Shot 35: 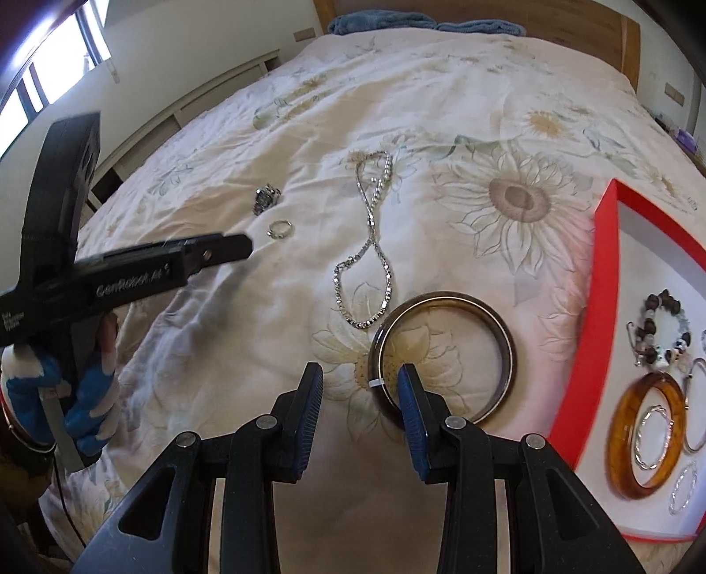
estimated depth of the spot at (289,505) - 11.0 centimetres
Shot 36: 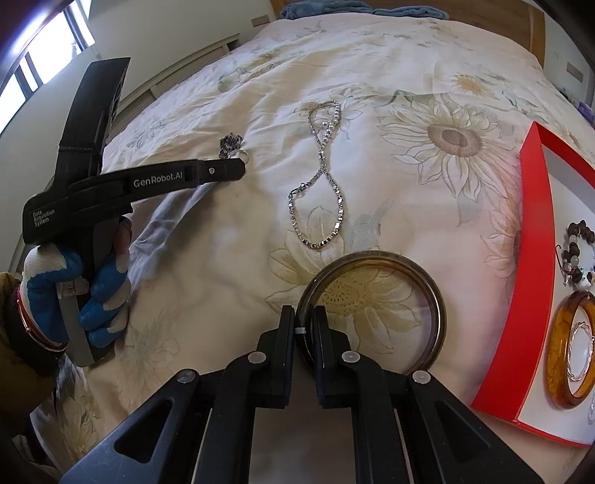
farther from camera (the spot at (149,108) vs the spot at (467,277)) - the spot at (149,108)
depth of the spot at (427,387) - 5.7 centimetres
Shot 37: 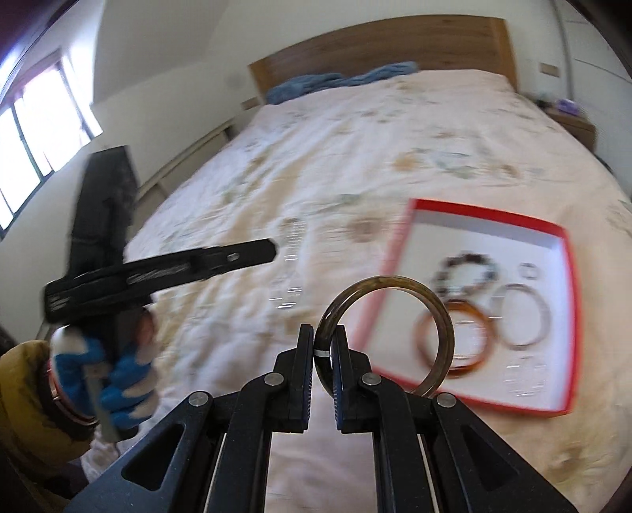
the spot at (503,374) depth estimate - 15.8 centimetres
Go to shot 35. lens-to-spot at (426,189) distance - 18.7 centimetres
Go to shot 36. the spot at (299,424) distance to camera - 9.1 centimetres
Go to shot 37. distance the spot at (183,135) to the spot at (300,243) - 181.8 centimetres
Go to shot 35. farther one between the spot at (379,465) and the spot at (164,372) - the spot at (164,372)
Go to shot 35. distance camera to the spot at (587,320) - 10.7 centimetres
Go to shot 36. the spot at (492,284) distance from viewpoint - 9.4 centimetres
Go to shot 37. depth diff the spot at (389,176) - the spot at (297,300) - 11.0 centimetres
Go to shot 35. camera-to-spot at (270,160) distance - 25.1 centimetres
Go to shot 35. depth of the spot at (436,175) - 19.3 centimetres
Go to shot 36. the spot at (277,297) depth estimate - 12.5 centimetres
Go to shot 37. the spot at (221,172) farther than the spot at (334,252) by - 51.9 centimetres
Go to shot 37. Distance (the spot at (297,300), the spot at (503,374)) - 24.2 centimetres
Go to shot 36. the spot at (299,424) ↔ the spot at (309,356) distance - 3.8 centimetres
